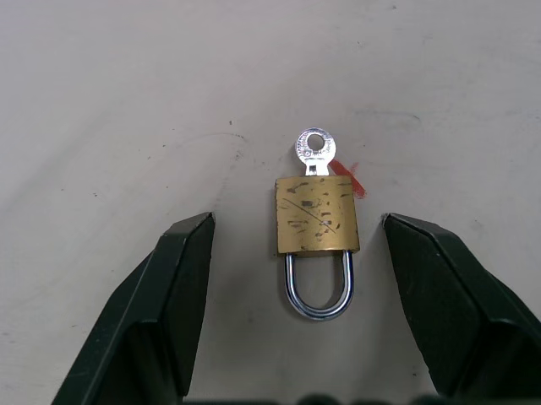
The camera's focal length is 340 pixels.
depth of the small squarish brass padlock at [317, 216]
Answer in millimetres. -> about 93 mm
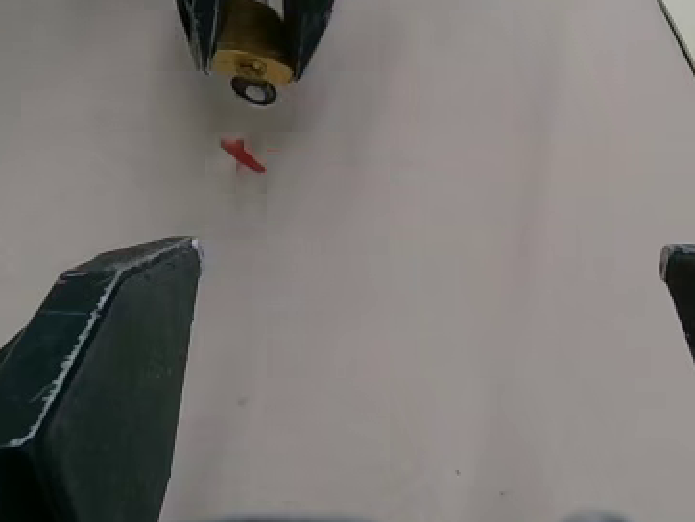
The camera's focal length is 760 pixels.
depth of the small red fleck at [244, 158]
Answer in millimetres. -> about 227 mm
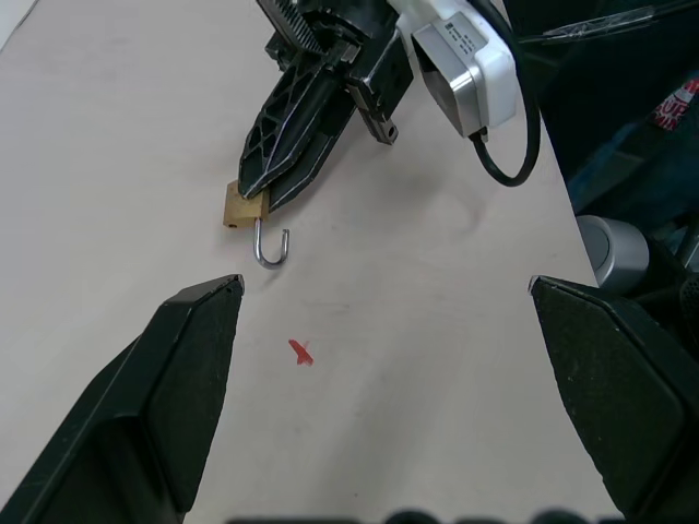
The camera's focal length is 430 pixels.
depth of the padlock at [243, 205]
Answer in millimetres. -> about 205 mm
